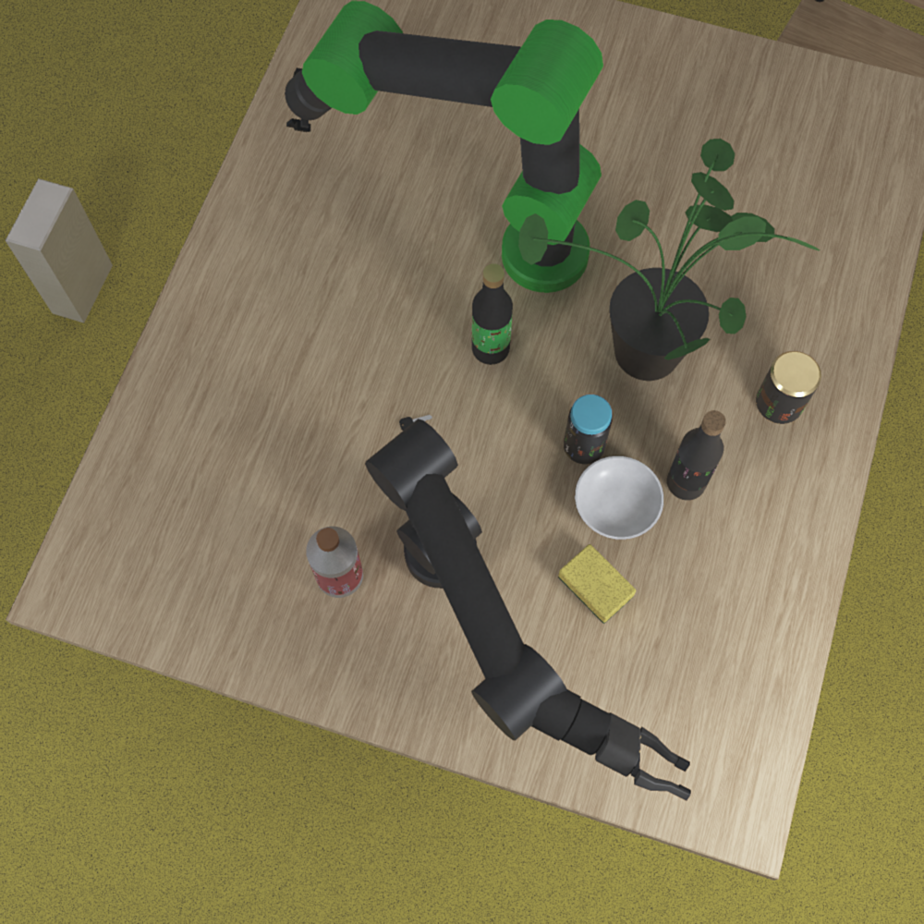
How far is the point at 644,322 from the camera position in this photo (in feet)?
6.008

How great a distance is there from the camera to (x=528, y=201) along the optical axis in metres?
1.800

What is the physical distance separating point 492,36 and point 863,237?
72.8cm

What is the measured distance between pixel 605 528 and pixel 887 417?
1.230 meters

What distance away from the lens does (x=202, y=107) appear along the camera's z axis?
312.1 cm

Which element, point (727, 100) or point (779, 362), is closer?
point (779, 362)

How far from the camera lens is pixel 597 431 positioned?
1.778 m

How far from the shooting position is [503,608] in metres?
1.553

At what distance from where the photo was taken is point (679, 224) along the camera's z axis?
6.716ft

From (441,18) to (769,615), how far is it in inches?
46.73

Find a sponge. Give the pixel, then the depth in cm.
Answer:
[596,583], 179.0 cm

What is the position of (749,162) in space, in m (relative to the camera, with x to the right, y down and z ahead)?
(0.483, -0.503, 2.091)

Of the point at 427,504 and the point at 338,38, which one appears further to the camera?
the point at 338,38

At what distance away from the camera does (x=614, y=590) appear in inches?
70.29

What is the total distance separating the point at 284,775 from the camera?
251.7cm

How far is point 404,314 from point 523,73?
507 millimetres

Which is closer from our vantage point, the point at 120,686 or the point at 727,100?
the point at 727,100

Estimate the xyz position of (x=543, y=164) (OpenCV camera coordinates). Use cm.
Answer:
(11.4, -41.4, 173.2)
